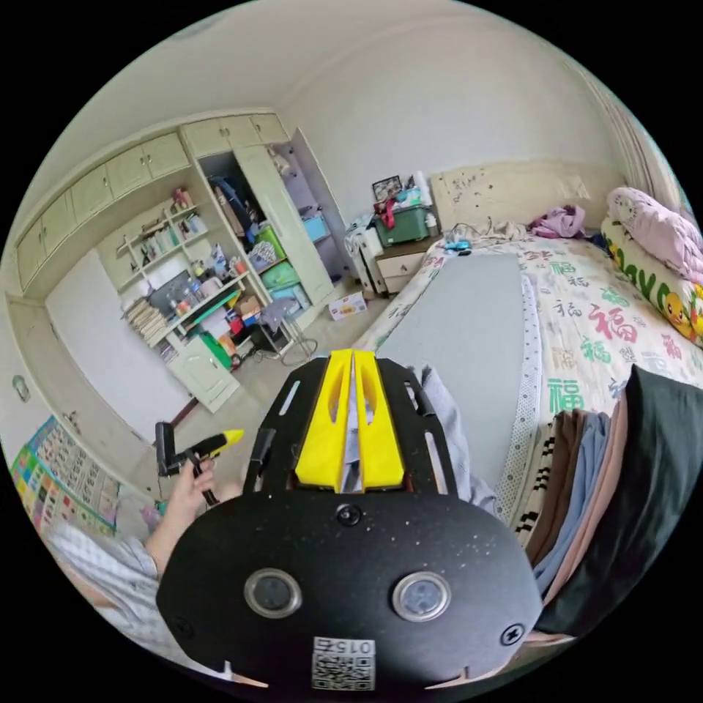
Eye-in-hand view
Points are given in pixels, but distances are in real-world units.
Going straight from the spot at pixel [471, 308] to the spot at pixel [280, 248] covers 2.3 meters.
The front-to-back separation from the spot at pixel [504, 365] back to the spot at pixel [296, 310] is 2.2 meters.
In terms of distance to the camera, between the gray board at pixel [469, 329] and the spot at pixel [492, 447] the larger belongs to the gray board at pixel [469, 329].
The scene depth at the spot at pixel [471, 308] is 0.7 meters.
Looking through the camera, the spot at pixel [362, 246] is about 2.0 meters away.
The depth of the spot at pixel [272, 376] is 2.1 meters.
